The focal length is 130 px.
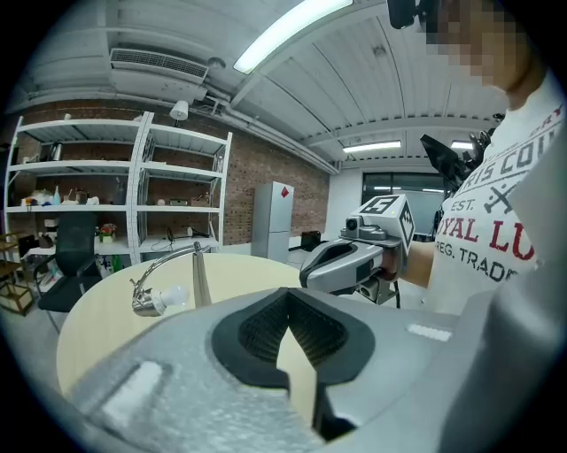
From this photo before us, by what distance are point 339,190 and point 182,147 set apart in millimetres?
4191

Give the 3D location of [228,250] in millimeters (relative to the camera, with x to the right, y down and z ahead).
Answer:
(-974, 470, 2186)

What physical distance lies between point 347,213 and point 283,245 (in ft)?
8.969

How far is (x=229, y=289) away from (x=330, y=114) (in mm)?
2692

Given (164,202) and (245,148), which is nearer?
(164,202)

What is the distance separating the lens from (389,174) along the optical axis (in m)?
3.211

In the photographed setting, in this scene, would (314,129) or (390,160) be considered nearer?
(314,129)

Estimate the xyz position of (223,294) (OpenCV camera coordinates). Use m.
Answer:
(-0.228, 0.265, 0.441)

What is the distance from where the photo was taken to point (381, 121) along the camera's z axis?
161.6 centimetres

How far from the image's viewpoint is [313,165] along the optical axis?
3.549 meters

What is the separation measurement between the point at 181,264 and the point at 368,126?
3039mm

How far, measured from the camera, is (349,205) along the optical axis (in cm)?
394.6

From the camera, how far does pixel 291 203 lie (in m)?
2.281

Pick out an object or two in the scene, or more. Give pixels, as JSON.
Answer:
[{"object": "bulb", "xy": [162, 299]}]

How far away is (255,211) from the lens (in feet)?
7.593

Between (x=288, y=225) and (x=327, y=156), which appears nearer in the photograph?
(x=288, y=225)

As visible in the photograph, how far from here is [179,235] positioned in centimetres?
148.9

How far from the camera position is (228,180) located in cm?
203.2
